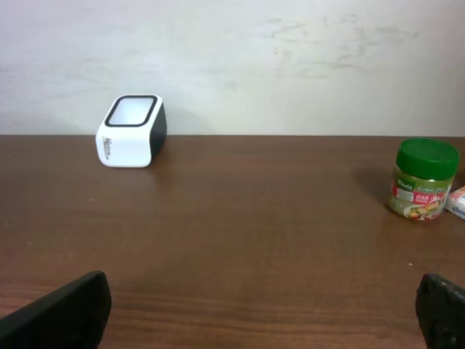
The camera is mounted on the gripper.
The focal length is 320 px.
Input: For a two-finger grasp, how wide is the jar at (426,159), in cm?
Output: 6.1 cm
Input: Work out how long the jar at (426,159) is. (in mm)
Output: 98 mm
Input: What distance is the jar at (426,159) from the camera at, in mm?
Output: 346 mm
